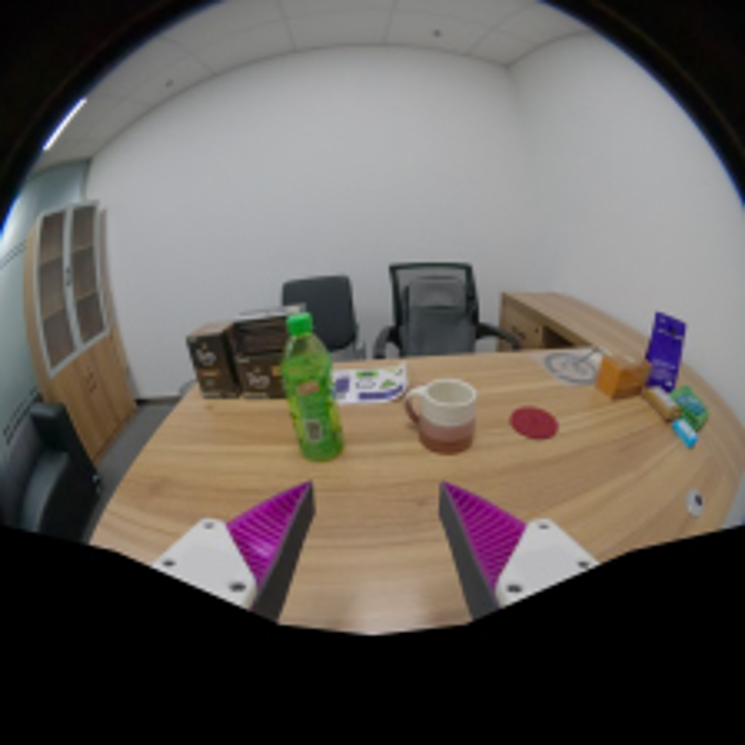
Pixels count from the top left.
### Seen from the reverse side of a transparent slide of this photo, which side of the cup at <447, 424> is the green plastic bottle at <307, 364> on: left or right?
right

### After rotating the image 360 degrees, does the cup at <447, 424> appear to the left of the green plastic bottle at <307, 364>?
no

